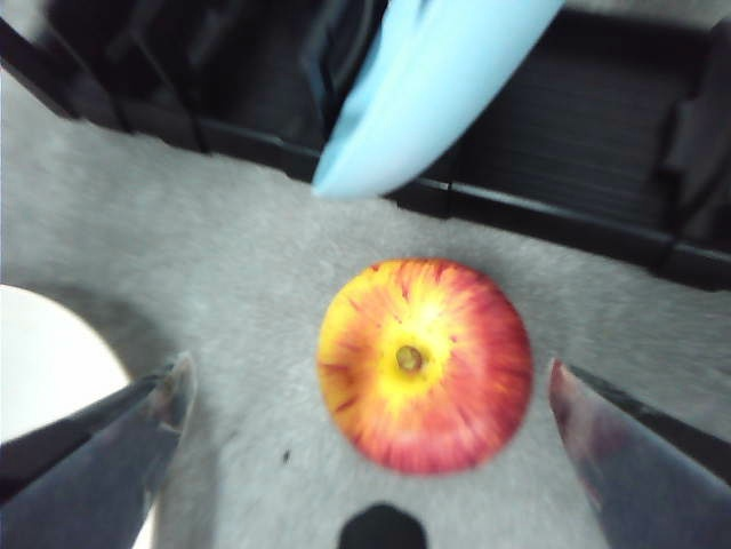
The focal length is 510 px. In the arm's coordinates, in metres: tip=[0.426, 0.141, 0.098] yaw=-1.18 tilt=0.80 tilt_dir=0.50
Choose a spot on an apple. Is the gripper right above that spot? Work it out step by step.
Apple: at (425, 368)
Where the gripper would land: (380, 385)
Offset right in the image ~ 0.013 m
Offset up in the image ~ 0.005 m
Image right, in the arm's axes = (cos(yaw), sin(yaw)) = (cos(-1.18), sin(-1.18)) = (0.381, -0.925)
Image up, in the arm's axes = (-sin(yaw), cos(yaw)) = (0.925, 0.381)
Move = offset right * image right + offset up * image up = 0.013 * (0.381, -0.925) + 0.005 * (0.925, 0.381) = (0.010, -0.010) m
Target = tip + move = (0.426, 0.141) + (0.010, -0.010) = (0.436, 0.131) m
Distance to move = sqrt(0.010**2 + (-0.010)**2) = 0.014 m
Lined up (within 0.02 m)? 0.014 < 0.02, so yes
